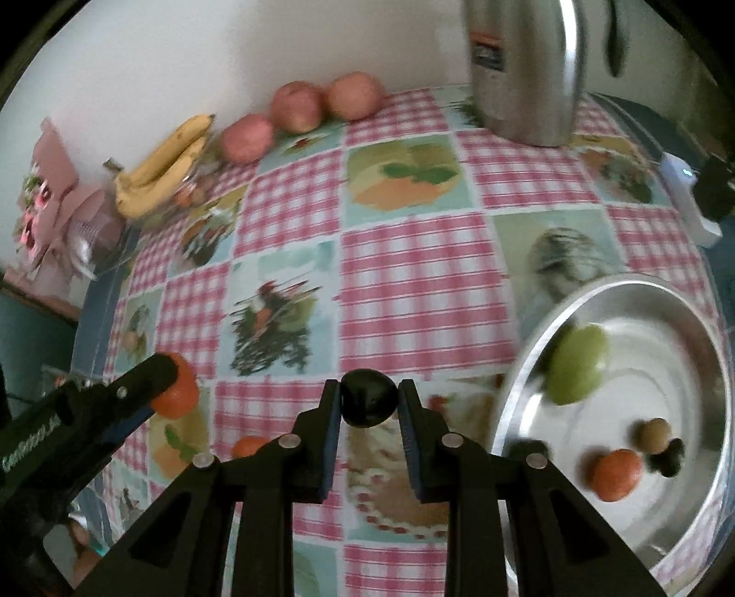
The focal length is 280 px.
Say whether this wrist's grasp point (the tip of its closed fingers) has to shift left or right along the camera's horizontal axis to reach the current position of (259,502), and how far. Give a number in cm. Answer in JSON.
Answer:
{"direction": "left", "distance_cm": 2.7}

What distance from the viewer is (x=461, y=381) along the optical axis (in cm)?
17.3

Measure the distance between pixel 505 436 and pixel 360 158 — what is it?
0.28m

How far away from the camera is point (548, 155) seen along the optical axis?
8.22 inches

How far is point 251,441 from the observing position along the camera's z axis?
0.17 metres

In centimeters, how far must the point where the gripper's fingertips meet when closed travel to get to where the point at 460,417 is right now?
7.5

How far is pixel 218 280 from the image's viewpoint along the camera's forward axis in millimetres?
267

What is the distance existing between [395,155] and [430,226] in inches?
3.99

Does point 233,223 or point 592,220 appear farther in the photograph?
point 233,223

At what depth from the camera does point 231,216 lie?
296mm

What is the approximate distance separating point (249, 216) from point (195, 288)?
0.10 m

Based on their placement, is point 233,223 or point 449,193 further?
point 233,223

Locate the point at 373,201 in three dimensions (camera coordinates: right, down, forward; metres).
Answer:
(0.006, -0.103, 0.240)

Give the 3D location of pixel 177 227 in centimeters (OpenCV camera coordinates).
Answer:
(-28.5, -13.4, 34.0)

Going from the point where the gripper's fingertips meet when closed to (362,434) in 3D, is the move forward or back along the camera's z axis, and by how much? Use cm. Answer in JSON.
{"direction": "forward", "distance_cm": 5.0}

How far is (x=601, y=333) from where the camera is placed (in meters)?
0.12

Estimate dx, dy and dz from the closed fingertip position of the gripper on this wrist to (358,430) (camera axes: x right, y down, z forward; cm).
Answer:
(-0.7, 4.1, 5.2)

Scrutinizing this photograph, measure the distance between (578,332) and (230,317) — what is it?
278 mm

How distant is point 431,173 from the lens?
0.768ft

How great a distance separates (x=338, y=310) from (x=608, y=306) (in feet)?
0.65

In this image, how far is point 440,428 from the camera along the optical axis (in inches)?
3.47

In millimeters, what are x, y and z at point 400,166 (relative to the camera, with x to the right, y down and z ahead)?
(33, -147, 247)

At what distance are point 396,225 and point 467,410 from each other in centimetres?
15.3

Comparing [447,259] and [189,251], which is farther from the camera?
[189,251]

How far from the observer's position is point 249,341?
23.0cm

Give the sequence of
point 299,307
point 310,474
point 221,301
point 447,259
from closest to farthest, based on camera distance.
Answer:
1. point 310,474
2. point 447,259
3. point 299,307
4. point 221,301

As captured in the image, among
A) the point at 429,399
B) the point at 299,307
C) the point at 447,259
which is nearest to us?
the point at 429,399
